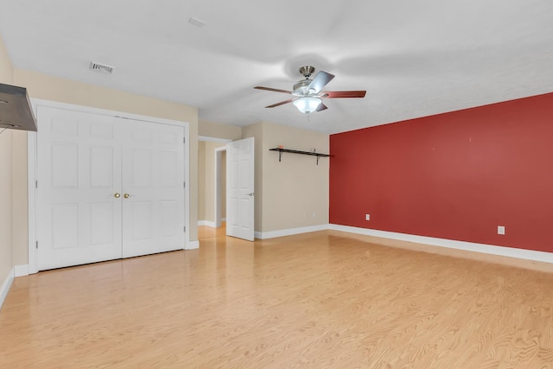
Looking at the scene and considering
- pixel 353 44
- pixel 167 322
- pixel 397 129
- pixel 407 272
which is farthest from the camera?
pixel 397 129

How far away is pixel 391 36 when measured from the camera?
2.42 meters

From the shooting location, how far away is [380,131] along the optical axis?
5923 mm

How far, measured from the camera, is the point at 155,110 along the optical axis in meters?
4.24

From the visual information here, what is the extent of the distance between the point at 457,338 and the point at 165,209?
404 cm

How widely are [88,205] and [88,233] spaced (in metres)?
0.38

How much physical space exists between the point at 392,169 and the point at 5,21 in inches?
236

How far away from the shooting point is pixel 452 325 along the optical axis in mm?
2136

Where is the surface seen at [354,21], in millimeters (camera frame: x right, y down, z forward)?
(653, -1358, 2219)

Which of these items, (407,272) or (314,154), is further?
(314,154)

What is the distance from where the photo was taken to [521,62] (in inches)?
116

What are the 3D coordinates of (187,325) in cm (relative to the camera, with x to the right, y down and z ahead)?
(-70, 112, 212)

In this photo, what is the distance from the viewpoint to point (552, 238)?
12.8 feet

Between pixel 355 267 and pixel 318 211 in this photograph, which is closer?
pixel 355 267

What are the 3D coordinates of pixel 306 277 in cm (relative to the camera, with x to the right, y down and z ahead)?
(37, 113, 325)

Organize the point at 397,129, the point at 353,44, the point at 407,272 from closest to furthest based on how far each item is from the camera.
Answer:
the point at 353,44 → the point at 407,272 → the point at 397,129

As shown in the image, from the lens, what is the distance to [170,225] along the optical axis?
444cm

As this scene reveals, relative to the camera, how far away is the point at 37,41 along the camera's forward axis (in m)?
2.58

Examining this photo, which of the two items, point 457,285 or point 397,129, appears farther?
point 397,129

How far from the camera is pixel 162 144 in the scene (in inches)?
170

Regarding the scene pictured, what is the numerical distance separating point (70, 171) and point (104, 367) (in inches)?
113

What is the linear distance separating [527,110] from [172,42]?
5.12 m

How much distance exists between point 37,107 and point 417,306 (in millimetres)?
4832
